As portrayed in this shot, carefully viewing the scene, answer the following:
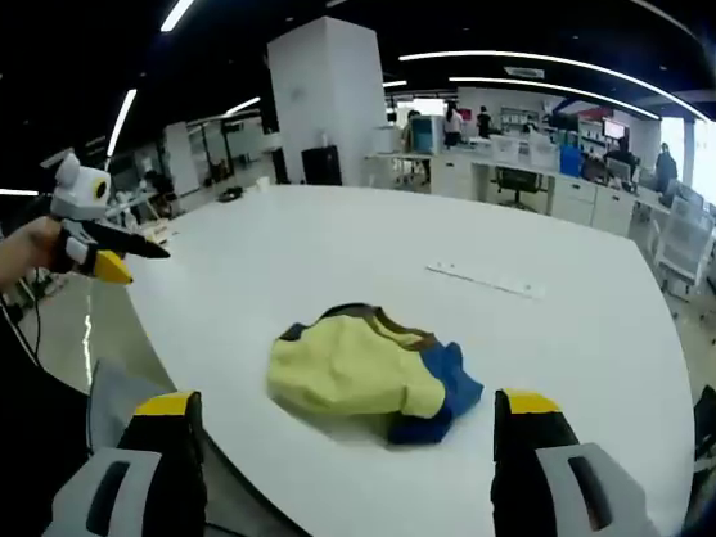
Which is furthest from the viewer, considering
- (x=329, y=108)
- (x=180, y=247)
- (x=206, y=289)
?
(x=329, y=108)

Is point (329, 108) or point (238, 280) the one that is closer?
point (238, 280)

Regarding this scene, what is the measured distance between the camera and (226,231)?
1.075 meters

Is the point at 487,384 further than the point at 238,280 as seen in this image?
No

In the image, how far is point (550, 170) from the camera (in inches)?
70.50

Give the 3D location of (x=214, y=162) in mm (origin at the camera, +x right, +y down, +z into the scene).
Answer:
(-3492, -2634, 5652)

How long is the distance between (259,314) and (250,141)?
6.546m

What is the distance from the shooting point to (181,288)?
2.266ft

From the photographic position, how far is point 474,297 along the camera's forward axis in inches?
20.92

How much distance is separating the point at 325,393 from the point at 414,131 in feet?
8.633

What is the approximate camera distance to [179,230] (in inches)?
48.76

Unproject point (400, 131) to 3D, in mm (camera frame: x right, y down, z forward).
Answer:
(456, -1442, 2595)

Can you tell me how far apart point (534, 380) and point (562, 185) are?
2.131 meters

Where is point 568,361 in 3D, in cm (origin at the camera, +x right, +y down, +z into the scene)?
(36.2, 15.5, 34.1)

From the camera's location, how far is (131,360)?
16.93 inches

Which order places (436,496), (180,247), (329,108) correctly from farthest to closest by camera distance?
(329,108) → (180,247) → (436,496)

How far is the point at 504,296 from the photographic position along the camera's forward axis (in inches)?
20.56

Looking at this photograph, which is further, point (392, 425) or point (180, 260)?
point (180, 260)

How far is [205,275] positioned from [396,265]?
1.869 feet

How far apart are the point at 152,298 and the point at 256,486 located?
675mm

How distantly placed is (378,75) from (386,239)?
10.767 ft

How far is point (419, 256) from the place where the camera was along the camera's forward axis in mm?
708

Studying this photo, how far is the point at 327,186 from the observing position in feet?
4.959
